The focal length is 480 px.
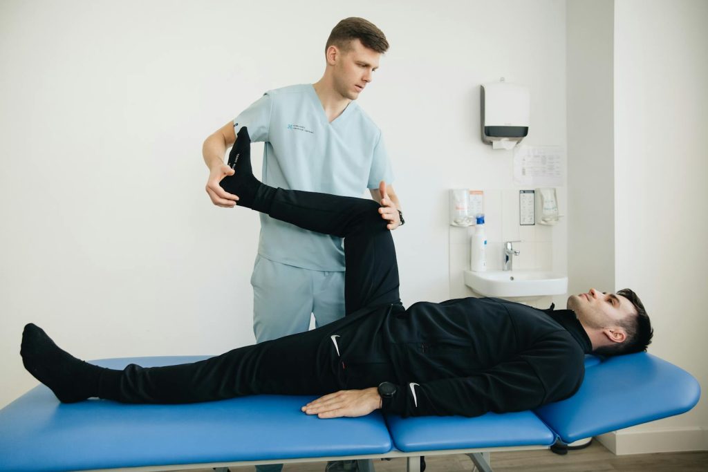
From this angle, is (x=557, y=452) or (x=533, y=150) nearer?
(x=557, y=452)

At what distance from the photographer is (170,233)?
2361mm

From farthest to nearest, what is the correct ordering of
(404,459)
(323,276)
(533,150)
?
1. (533,150)
2. (404,459)
3. (323,276)

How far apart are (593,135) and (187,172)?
6.66 feet

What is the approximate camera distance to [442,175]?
2562 mm

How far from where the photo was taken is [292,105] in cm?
169

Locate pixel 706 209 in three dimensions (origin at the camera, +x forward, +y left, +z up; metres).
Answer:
(2.19, -1.63, 0.12)

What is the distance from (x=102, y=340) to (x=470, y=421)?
1.92m

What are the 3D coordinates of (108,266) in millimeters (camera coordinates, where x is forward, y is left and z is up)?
(2332, 1207, -149)

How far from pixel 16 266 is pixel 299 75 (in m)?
1.65

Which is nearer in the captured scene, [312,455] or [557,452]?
[312,455]

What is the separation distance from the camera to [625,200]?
86.6 inches

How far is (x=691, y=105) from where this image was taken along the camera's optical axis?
218cm

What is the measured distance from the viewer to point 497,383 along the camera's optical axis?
1.22m

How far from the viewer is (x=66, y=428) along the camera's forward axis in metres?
1.15

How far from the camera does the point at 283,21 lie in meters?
2.39

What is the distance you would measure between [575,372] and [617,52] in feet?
5.37

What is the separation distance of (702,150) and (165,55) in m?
2.58

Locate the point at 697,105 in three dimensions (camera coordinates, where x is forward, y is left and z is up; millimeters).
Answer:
(2184, -1578, 601)

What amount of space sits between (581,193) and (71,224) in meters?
2.58

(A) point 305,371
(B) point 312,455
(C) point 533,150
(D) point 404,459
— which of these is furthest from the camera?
(C) point 533,150

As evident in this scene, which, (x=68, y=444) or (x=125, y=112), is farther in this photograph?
(x=125, y=112)

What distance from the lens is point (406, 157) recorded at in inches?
99.5
